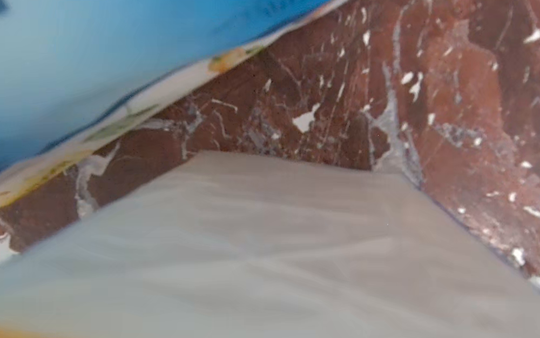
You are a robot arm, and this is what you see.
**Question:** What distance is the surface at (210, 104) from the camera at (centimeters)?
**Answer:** 11.6 centimeters

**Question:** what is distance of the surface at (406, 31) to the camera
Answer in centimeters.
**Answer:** 10.4 centimeters

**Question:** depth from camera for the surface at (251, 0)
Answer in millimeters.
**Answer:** 49 millimeters

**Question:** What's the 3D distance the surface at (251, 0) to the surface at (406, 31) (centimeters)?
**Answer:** 7.1 centimeters

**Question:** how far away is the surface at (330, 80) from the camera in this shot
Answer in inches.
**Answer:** 4.3 inches

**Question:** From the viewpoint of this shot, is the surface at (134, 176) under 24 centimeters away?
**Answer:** yes

